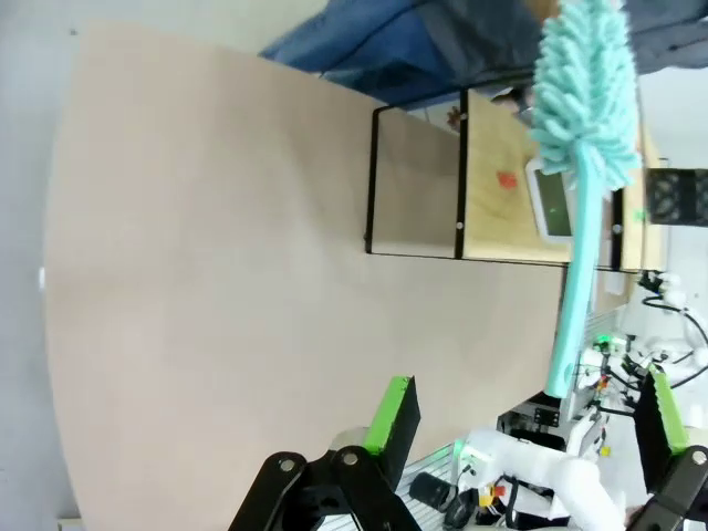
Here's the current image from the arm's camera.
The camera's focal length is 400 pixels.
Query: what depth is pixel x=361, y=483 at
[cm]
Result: 8.8 centimeters
